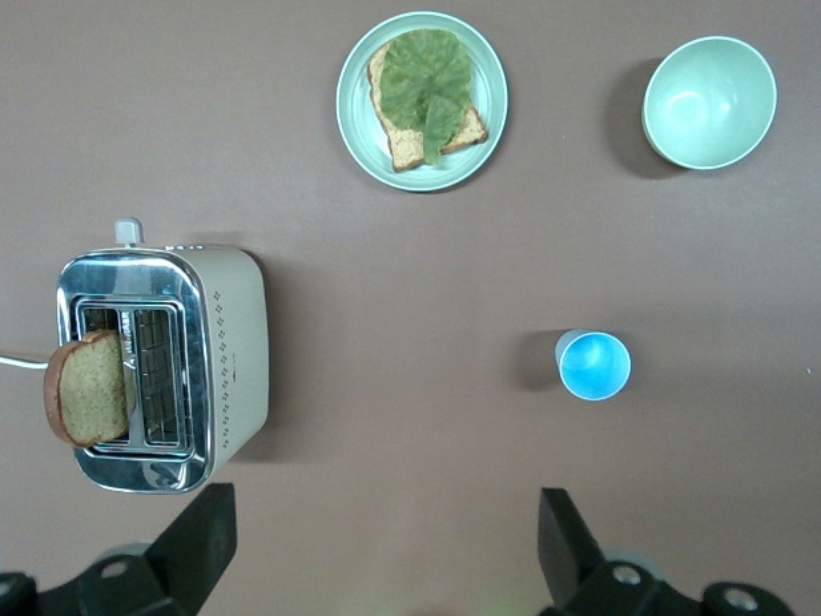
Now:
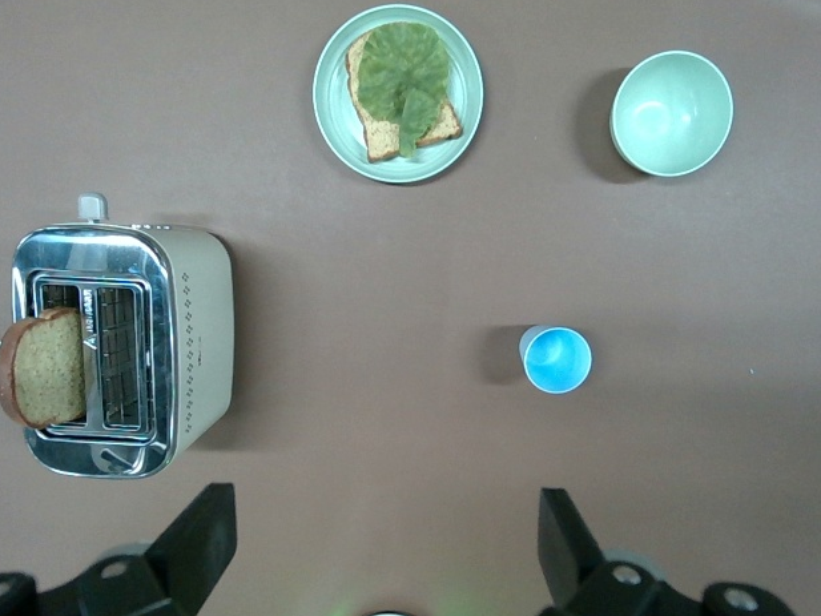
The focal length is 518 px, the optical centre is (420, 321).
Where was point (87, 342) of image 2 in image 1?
[127, 363]
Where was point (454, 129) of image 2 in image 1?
[479, 134]
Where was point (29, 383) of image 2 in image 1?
[75, 404]
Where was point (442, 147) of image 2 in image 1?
[468, 152]
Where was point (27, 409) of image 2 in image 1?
[73, 429]
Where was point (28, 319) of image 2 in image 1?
[72, 343]
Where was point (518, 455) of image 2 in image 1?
[558, 464]
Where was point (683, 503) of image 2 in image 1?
[737, 512]
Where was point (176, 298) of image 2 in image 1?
[208, 317]
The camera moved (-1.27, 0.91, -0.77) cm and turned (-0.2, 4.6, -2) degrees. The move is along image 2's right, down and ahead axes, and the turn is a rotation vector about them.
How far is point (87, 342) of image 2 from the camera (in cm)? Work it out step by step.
In image 1: (127, 363)
Lens distortion: small
With the camera's turn undone = (127, 363) rotated by (0.2, -4.6, 2) degrees = (68, 352)
Parallax in x = 68 - 87 = -19 px
Pixels from centre = 68 - 420 = -352 px
Depth = (focal length · move right - pixels from centre · move ahead) / parallax = (518 · (-1.27) - (-352) · (-0.77)) / (-19) = (-657.86 - 271.04) / (-19) = -928.9 / (-19) = 48.9 cm
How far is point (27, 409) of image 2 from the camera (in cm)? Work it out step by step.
In image 1: (73, 429)
Lens distortion: small
With the camera's turn undone = (73, 429) rotated by (0.2, -4.6, 2) degrees = (6, 420)
Parallax in x = 6 - 27 = -21 px
Pixels from centre = 6 - 420 = -414 px
Depth = (focal length · move right - pixels from centre · move ahead) / parallax = (518 · (-1.27) - (-414) · (-0.77)) / (-21) = (-657.86 - 318.78) / (-21) = -976.64 / (-21) = 46.5 cm
